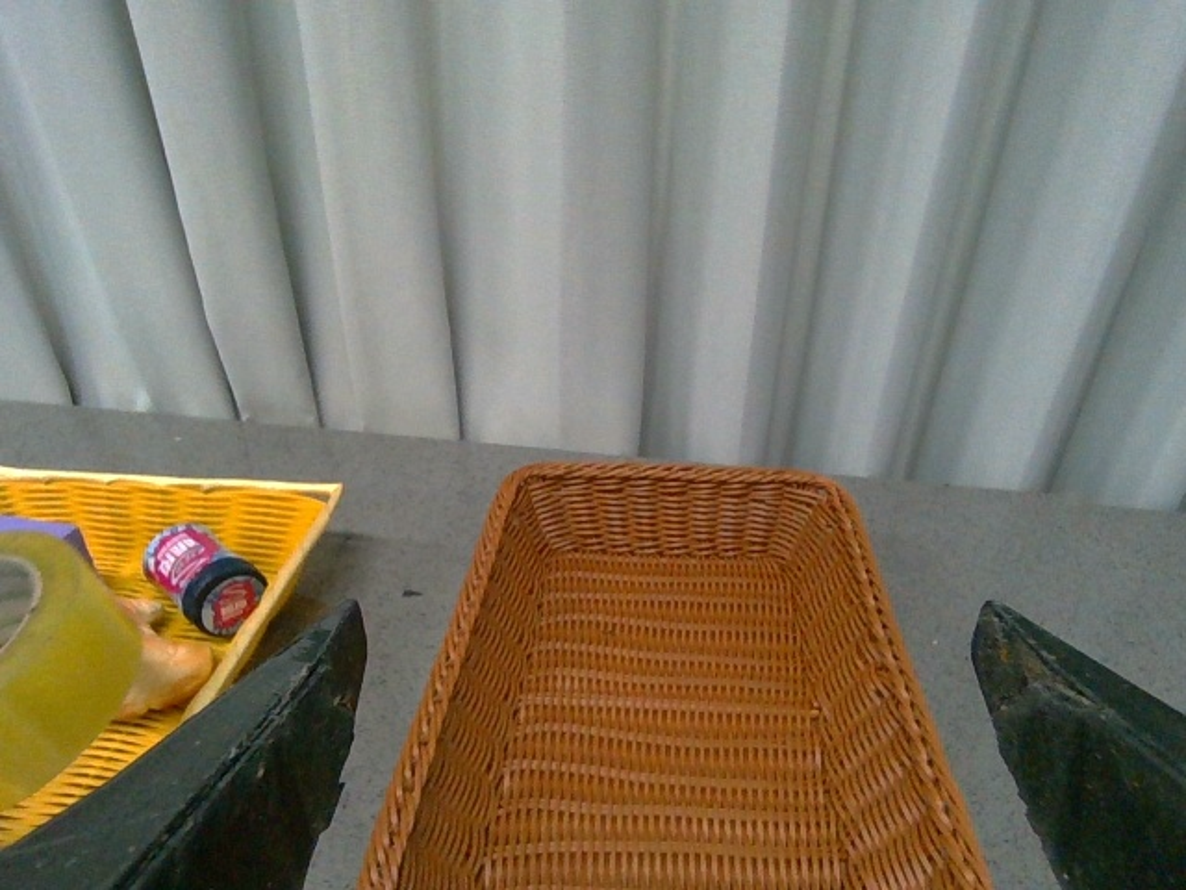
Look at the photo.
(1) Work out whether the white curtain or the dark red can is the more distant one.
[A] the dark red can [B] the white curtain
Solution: B
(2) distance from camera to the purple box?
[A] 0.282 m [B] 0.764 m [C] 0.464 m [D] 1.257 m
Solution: C
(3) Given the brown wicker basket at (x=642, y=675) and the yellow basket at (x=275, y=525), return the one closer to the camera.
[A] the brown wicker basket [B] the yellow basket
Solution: A
